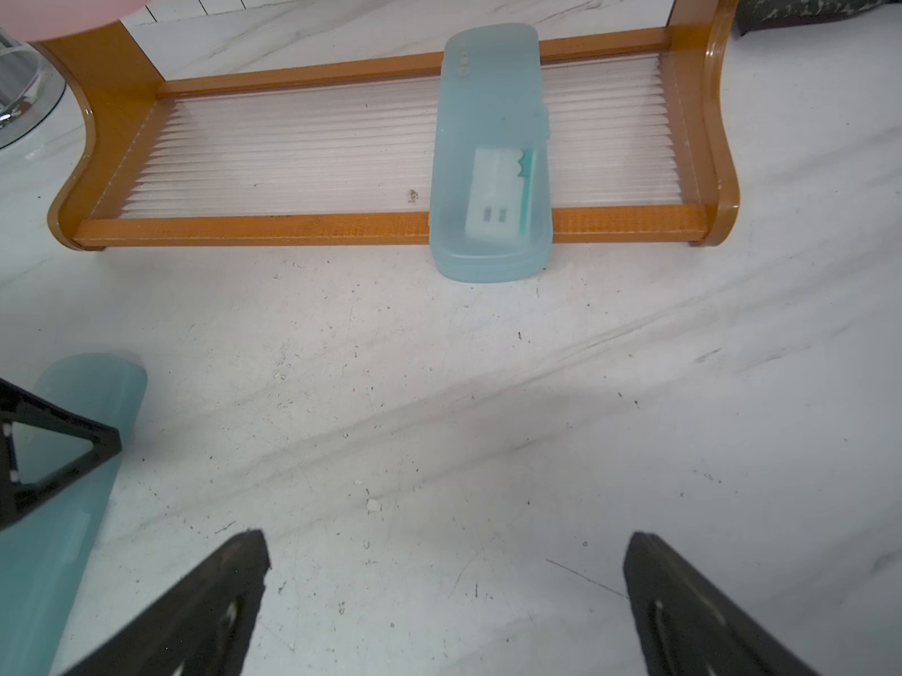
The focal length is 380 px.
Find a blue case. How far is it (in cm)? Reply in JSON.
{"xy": [492, 231], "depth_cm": 23.1}
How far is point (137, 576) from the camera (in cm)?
20.5
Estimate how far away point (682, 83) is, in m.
0.26
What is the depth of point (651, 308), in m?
0.21
